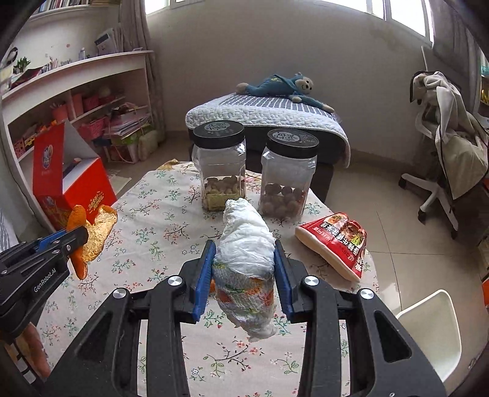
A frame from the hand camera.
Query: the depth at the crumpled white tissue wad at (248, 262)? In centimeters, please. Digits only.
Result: 9.5
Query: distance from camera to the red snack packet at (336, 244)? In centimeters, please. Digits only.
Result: 26.7
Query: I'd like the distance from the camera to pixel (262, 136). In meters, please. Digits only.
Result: 0.578
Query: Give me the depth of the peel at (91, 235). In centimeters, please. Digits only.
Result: 13.6
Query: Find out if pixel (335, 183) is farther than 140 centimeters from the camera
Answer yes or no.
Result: no
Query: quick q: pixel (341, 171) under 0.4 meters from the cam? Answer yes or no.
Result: no
